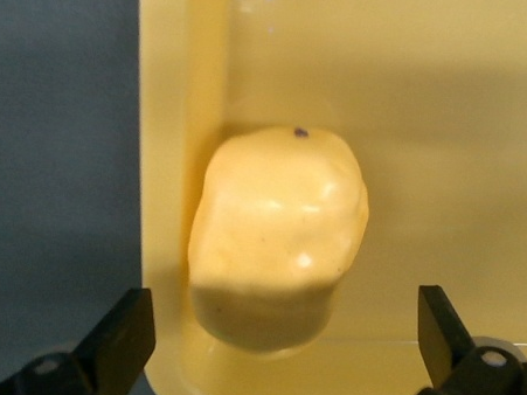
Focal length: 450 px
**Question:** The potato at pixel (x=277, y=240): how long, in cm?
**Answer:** Approx. 8.1 cm.

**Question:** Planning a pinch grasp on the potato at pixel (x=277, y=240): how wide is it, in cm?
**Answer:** Approx. 5.6 cm.

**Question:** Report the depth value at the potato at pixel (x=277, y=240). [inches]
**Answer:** Approx. 5.5 in.

